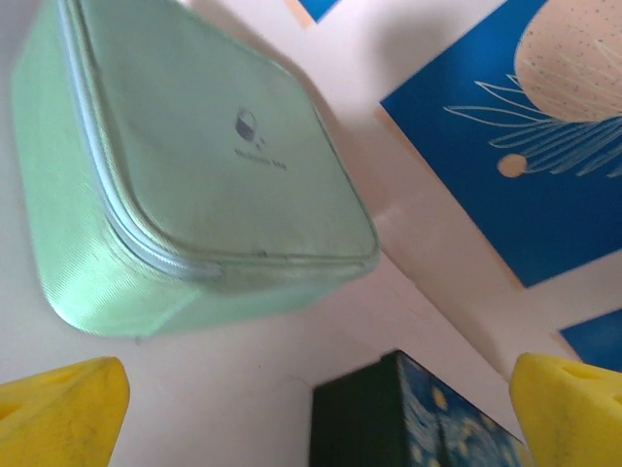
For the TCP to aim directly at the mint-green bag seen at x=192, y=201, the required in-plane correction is 0.063 m to the left and 0.001 m up.
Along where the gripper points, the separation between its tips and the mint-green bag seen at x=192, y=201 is 0.114 m.
